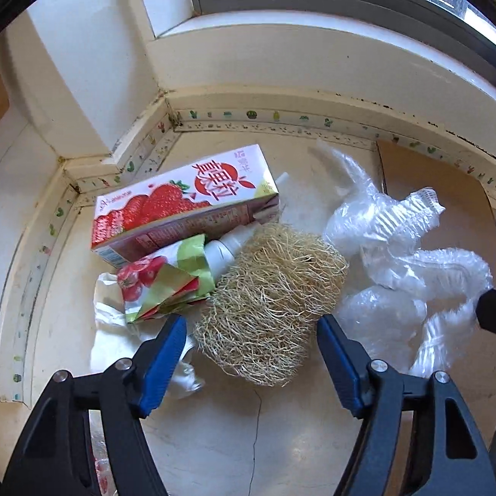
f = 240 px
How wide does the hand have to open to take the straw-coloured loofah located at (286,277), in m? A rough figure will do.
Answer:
0.05
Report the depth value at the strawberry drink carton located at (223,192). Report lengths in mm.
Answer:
145
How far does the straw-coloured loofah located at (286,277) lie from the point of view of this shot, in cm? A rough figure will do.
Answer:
12
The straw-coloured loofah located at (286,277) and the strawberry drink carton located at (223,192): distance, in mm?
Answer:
69
